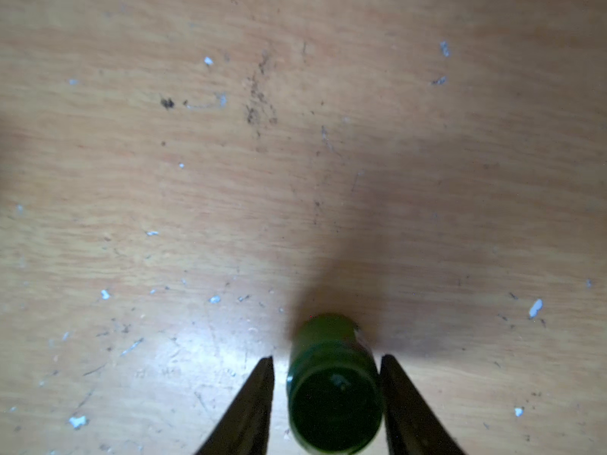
how far away is the surface at 404,361 from the open green paint jar at 333,393
Reply in plain English.
About 1.8 inches apart.
Is the open green paint jar at 333,393 nearer than 1.5 inches to the camera or not? True or false?
False.
7 inches: is the surface at 127,152 farther than that from the camera? True or false?
False.
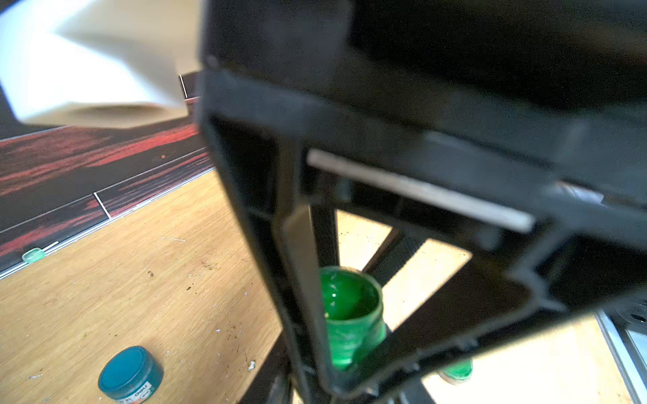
how far away is the surface at 534,384 from the surface at 518,386
Reply in plain English.
About 0.6 inches apart.
Is the surface at 167,263 nearer than 29 inches to the camera or not? True or false?
True.
5.9 inches: is the surface at 230,278 farther than that from the camera? True or false?
True.
